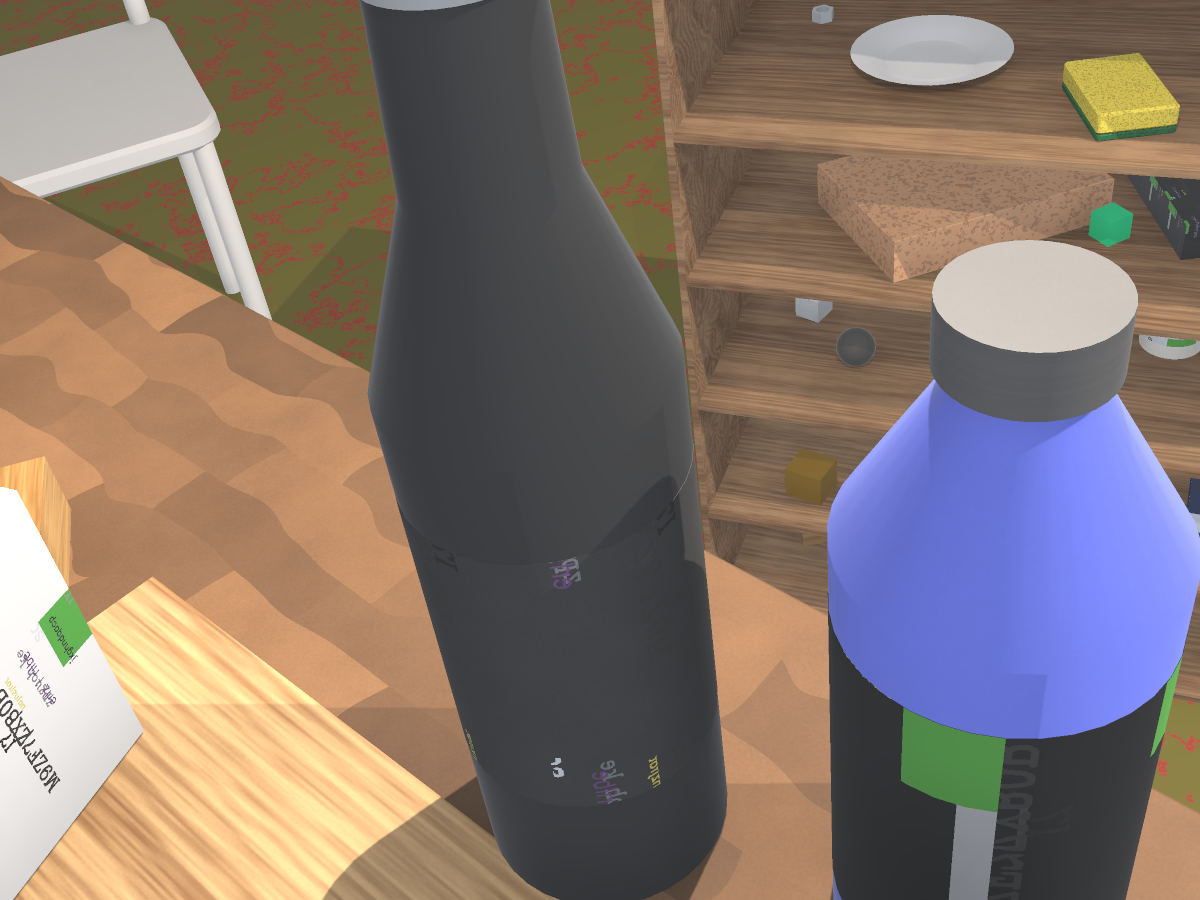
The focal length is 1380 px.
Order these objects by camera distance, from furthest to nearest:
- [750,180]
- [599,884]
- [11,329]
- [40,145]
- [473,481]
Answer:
[40,145] → [750,180] → [11,329] → [599,884] → [473,481]

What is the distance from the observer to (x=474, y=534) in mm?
249

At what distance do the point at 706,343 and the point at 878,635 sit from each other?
46.11 inches

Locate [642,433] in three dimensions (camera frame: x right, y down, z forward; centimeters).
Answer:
(0.8, -0.3, 24.3)

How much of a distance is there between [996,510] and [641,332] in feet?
0.222

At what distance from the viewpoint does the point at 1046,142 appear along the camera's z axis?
1117 mm

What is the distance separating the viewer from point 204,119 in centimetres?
169.0

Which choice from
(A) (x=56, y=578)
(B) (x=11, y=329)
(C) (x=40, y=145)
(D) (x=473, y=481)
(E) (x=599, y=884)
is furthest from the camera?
(C) (x=40, y=145)

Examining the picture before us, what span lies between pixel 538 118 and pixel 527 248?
0.021m

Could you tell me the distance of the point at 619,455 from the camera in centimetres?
24.2

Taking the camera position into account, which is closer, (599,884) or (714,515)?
(599,884)

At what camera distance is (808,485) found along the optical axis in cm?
147.2

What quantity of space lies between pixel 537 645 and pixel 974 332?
0.107 metres

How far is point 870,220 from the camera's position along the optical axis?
1.262 meters

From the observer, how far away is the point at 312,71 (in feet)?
9.439

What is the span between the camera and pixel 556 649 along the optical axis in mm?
267

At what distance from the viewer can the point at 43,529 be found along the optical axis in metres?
0.423

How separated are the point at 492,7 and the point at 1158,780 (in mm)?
1344

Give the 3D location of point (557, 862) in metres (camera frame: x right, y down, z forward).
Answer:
(-0.010, 0.095, 0.317)

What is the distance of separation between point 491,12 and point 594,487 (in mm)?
83

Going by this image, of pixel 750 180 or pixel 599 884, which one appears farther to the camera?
pixel 750 180

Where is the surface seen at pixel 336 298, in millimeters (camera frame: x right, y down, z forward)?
(-421, -242, 2200)
